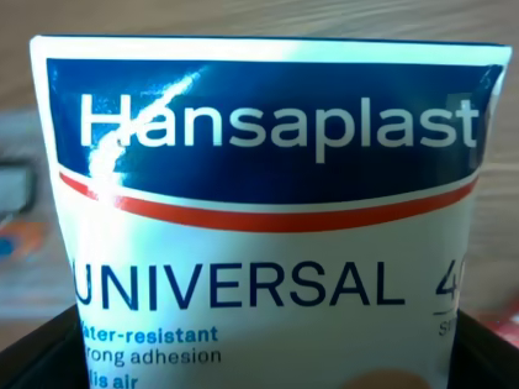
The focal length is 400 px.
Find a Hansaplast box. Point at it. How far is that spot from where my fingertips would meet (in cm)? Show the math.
Where the fingertips would meet: pixel (258, 313), depth: about 9.5 cm
Hansaplast box: pixel (275, 193), depth: about 6.0 cm
Forward = object depth - fingertip depth = 6.0 - 9.5 = -3.5 cm
Right of the fingertips: about 0.3 cm
Down from the fingertips: about -3.1 cm
Distance = sqrt(forward^2 + right^2 + down^2) = sqrt((-3.5)^2 + 0.3^2 + (-3.1)^2) = 4.7 cm
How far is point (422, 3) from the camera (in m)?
0.31
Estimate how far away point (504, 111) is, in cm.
29.8
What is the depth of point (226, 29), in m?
0.34
